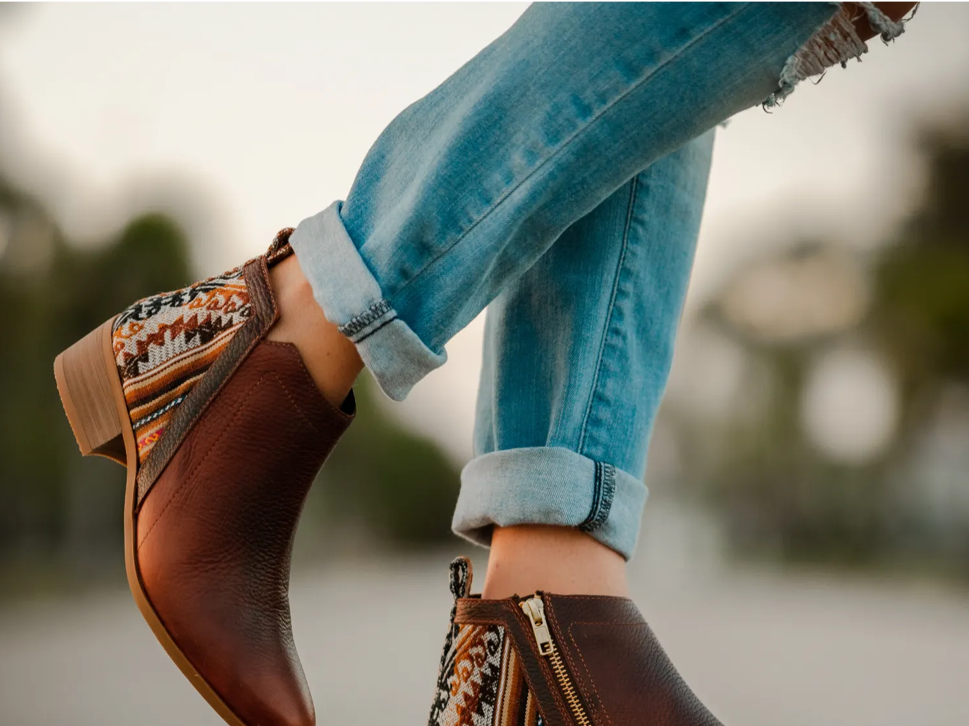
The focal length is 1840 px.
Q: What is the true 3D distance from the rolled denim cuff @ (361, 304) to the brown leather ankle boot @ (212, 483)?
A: 12.7 centimeters
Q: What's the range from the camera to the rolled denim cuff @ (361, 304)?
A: 95.3 centimeters
